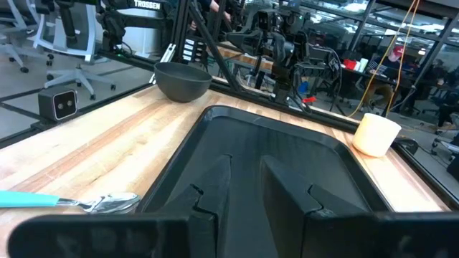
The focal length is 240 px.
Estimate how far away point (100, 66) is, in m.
3.136
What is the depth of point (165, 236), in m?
0.034
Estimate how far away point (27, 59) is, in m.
2.797
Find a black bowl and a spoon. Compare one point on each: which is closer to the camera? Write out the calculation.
Black bowl: at (182, 81), depth ≈ 54.8 cm
Spoon: at (117, 203), depth ≈ 25.7 cm
Comparison: 25.7 < 54.8
Answer: spoon
